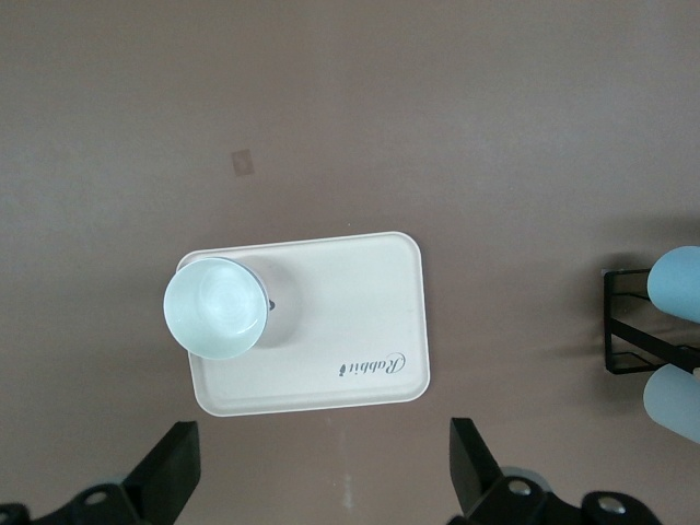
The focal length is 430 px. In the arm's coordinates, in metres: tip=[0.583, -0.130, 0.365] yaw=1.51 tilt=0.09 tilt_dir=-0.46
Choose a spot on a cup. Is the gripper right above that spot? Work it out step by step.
Cup: pixel (214, 303)
Going straight down, the gripper lands at: (355, 267)
Error right in the image ≈ -0.176 m
Error up in the image ≈ -0.042 m
Image right, in the arm's axes = (cos(yaw), sin(yaw)) = (cos(1.51), sin(1.51)) = (0.061, 0.998)
Image up, in the arm's axes = (-sin(yaw), cos(yaw)) = (-0.998, 0.061)
Move = error right × image right + error up × image up = -0.176 × (0.061, 0.998) + (-0.042) × (-0.998, 0.061) = (0.031, -0.178) m
Target = tip + move = (0.583, -0.130) + (0.031, -0.178) = (0.614, -0.308) m
Length of the move = √(0.031² + (-0.178)²) = 0.181 m
Lined up (within 0.02 m)? 0.181 ≥ 0.02, so no
